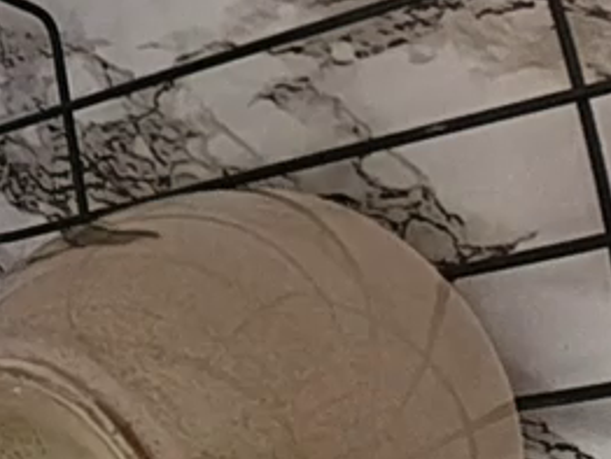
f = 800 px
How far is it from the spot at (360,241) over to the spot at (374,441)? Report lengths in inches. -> Estimated: 1.4 in.
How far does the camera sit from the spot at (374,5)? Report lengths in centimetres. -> Around 18.1 cm.
